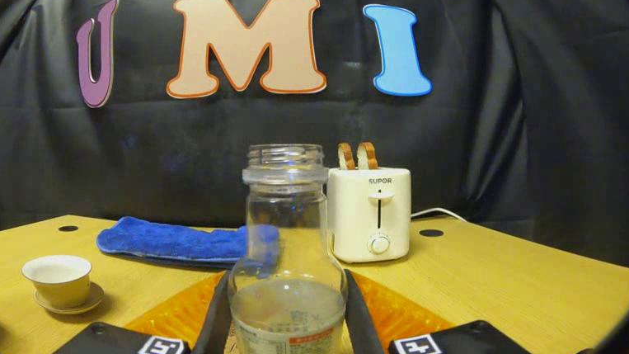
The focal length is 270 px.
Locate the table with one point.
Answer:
[504, 288]

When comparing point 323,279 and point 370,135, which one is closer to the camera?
point 323,279

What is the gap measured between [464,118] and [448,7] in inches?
17.54

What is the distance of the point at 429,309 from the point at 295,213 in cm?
27.5

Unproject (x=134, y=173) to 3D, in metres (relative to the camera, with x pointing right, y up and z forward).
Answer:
(-0.466, 0.004, 0.570)

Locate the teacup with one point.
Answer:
(57, 278)

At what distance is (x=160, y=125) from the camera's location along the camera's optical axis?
1.854ft

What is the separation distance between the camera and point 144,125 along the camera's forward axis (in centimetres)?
55.4

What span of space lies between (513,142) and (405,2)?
0.598 meters

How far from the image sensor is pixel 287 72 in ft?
1.913

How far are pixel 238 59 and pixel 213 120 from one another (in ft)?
0.592

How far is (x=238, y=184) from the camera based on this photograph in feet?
2.030

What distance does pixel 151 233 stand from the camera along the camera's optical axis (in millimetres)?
445

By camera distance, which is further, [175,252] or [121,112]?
[121,112]

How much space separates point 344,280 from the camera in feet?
0.418

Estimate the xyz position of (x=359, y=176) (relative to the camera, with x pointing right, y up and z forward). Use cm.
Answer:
(7.1, 0.1, 41.2)

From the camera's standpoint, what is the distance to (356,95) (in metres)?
0.618

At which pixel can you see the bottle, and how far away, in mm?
(287, 280), 114 mm

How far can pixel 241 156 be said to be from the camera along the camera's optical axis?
1.991ft

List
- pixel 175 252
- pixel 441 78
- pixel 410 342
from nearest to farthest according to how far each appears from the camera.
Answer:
pixel 410 342 → pixel 175 252 → pixel 441 78
